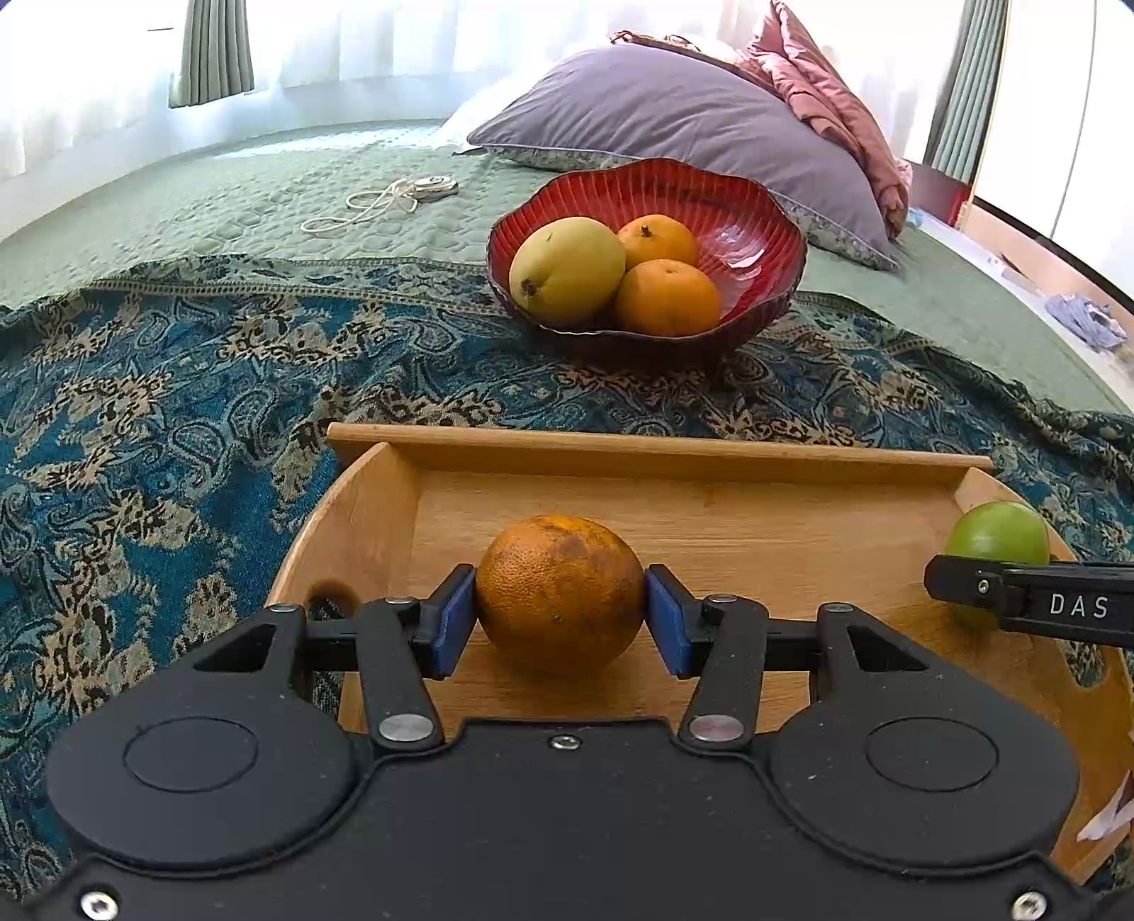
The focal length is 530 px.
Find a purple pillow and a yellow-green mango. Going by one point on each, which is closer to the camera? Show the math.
Purple pillow: pixel (681, 107), depth: about 66.7 cm
Yellow-green mango: pixel (568, 270), depth: about 29.8 cm
Depths: 29.8 < 66.7
Closer: yellow-green mango
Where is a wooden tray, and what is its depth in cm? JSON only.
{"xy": [660, 450], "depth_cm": 22.9}
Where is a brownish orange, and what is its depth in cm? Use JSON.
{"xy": [560, 592], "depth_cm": 13.0}
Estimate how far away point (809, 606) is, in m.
0.191
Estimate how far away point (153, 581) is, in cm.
16.4
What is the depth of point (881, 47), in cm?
98.7
